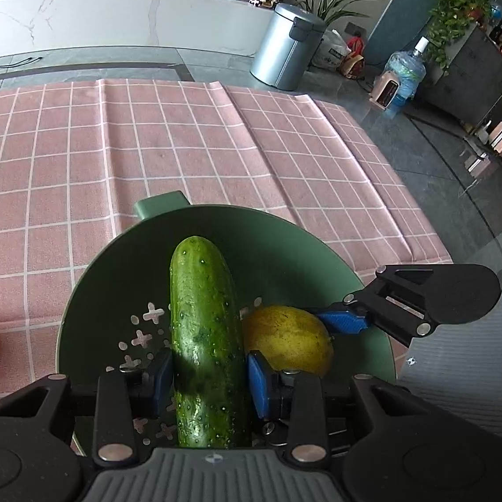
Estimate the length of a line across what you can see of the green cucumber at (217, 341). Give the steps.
Physical span ≈ 3.2 cm
Opposite edges: (171, 345), (243, 340)
Span in pixels = √((243 − 171)² + (345 − 340)²) = 72 px
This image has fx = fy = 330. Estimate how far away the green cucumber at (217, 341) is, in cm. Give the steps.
Distance = focal length × physical span / span in pixels = 330 × 3.2 / 72 = 14.7 cm
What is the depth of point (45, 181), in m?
0.276
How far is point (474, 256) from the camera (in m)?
1.241
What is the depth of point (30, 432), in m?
0.060
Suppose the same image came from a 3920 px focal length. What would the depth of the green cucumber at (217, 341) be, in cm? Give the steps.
Distance = focal length × physical span / span in pixels = 3920 × 3.2 / 72 = 174.2 cm
